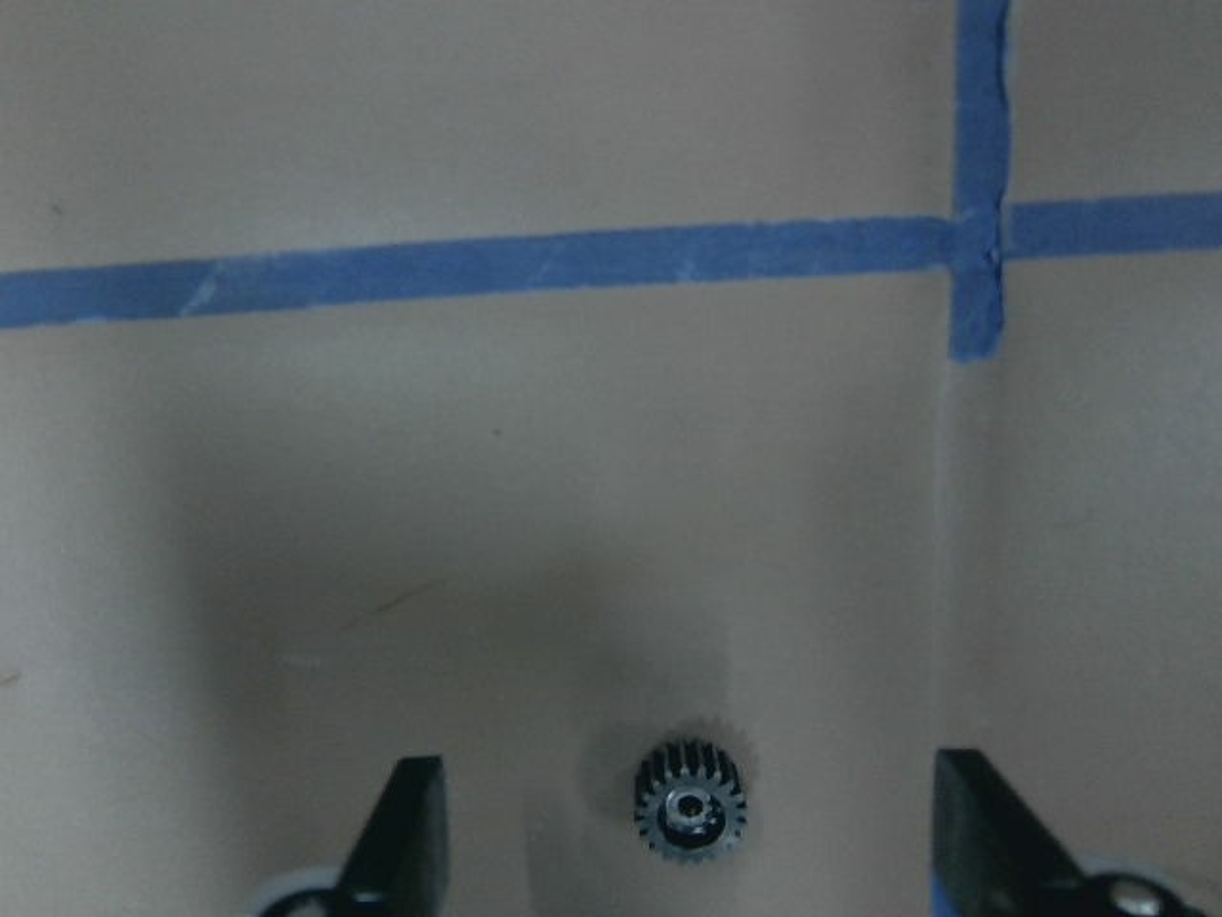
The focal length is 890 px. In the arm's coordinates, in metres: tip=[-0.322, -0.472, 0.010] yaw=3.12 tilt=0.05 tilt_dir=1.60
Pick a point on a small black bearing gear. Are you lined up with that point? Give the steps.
Small black bearing gear: at (690, 801)
Where the gripper would land: (678, 732)
Offset right in the image ≈ 0.002 m
Offset up in the image ≈ -0.013 m
Image right, in the arm's axes = (cos(yaw), sin(yaw)) = (cos(3.12), sin(3.12)) = (-1.000, 0.022)
Image up, in the arm's axes = (-sin(yaw), cos(yaw)) = (-0.022, -1.000)
Move = offset right · image right + offset up · image up = 0.002 · (-1.000, 0.022) + (-0.013) · (-0.022, -1.000) = (-0.002, 0.013) m
Goal = tip + move = (-0.322, -0.472) + (-0.002, 0.013) = (-0.324, -0.459) m
Length of the move = √((-0.002)² + 0.013²) = 0.013 m
Lined up (within 0.02 m)? 0.013 < 0.02, so yes
